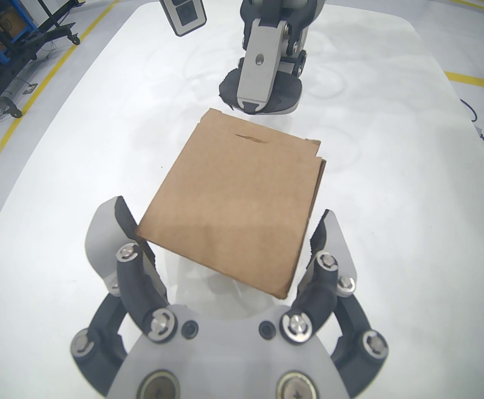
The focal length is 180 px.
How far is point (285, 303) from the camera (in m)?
0.144
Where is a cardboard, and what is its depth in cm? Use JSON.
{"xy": [232, 205], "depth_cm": 10.0}
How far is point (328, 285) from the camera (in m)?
0.071
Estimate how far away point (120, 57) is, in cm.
29.3
